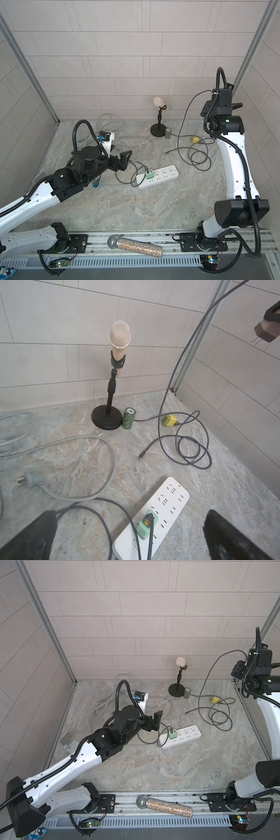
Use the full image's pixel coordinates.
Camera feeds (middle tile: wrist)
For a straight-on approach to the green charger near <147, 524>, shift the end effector 33 mm right and 197 mm down.
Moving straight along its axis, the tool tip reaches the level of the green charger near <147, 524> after 122 mm.
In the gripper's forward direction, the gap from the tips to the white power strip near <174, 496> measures 221 mm.
